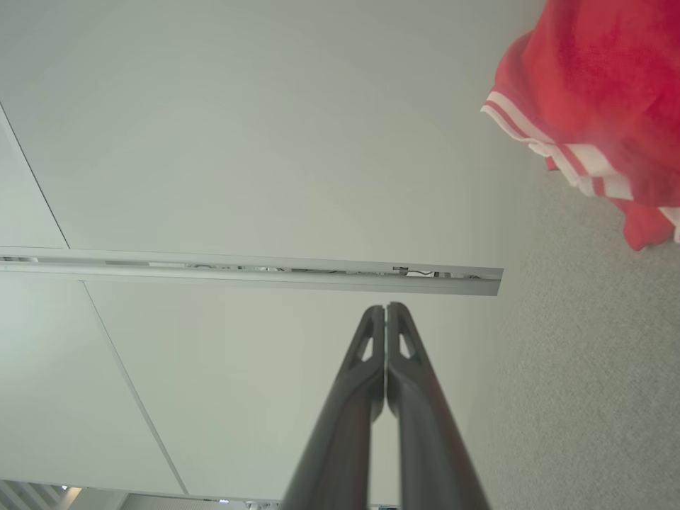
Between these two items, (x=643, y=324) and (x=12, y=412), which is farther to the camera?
(x=12, y=412)

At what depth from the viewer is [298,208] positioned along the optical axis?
0.61 meters

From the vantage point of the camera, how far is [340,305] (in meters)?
0.71

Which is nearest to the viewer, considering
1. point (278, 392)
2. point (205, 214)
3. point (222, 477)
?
point (205, 214)

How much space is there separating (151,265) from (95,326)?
25.1 cm

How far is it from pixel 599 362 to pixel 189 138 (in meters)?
0.60

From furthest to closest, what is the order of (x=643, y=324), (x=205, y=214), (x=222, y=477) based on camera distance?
(x=222, y=477) → (x=205, y=214) → (x=643, y=324)

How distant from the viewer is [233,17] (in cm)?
47.7

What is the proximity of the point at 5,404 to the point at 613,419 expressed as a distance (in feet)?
4.74

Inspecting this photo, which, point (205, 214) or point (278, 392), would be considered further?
point (278, 392)

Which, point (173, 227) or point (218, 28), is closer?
point (218, 28)

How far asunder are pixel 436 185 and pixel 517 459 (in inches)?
15.48

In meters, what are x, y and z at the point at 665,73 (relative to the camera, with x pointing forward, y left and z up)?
(0.113, -0.124, 0.070)

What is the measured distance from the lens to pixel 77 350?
34.60 inches

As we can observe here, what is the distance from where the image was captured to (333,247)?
2.101 feet

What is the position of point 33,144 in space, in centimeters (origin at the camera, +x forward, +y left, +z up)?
(60.7, 50.2, 18.1)

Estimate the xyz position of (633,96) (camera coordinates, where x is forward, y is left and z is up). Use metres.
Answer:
(0.129, -0.124, 0.067)

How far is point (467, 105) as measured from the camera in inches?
18.92

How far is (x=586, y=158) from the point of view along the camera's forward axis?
0.424 ft

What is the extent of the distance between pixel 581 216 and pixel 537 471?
0.23 meters

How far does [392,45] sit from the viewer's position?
459mm

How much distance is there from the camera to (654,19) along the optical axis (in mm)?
113

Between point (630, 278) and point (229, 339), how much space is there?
76.5cm
